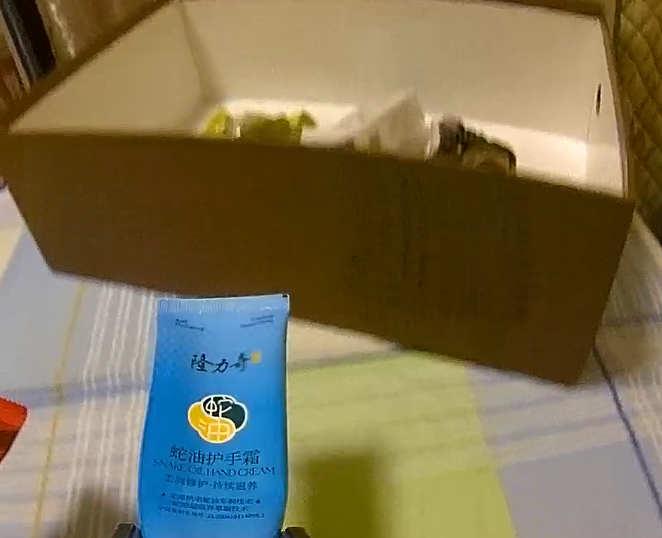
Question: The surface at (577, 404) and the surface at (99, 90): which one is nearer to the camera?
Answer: The surface at (577, 404).

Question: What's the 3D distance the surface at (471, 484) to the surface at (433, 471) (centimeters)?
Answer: 1.9 centimeters.

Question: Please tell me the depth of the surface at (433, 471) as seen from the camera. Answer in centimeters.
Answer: 27.6 centimeters.

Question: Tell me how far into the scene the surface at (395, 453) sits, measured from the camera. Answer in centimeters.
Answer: 28.6 centimeters.

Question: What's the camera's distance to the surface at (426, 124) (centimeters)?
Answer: 49.4 centimeters.

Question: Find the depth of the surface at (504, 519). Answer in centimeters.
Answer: 25.5 centimeters.

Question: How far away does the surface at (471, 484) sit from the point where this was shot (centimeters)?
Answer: 26.9 centimeters.

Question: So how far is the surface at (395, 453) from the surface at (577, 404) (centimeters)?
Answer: 9.9 centimeters.

